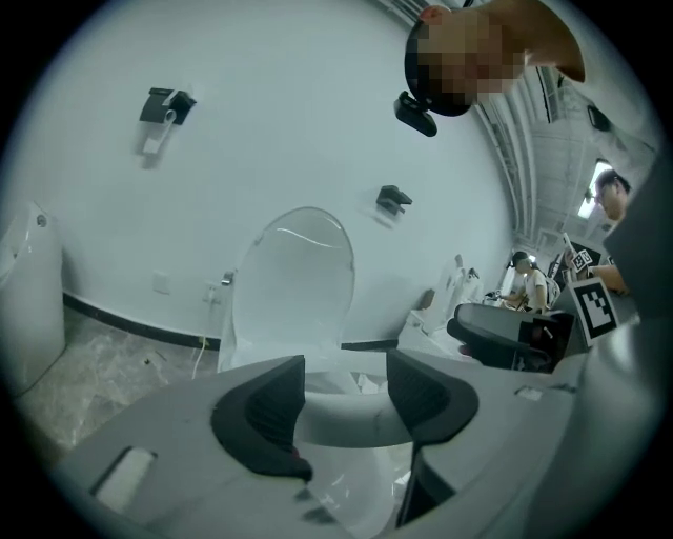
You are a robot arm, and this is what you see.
Not the pixel distance, the real one: how far is pixel column 297, row 178 from pixel column 206, row 262? Answer in centimetres. -> 51.4 centimeters
Pixel column 390, row 242 closer than pixel column 297, row 178? Return a boolean. -> false
Figure out whether pixel column 255, row 187 or pixel column 413, row 306 is nearer the camera. -> pixel column 255, row 187
Which is closer: pixel column 312, row 313, pixel column 206, row 262? -> pixel column 312, row 313
From the camera, how far is pixel column 277, row 302? Answer in centimetres. -> 40.6 centimeters
What is the true 3D distance from pixel column 413, row 306 to pixel column 255, row 187? Answer in centimetres. -> 137.8 centimeters
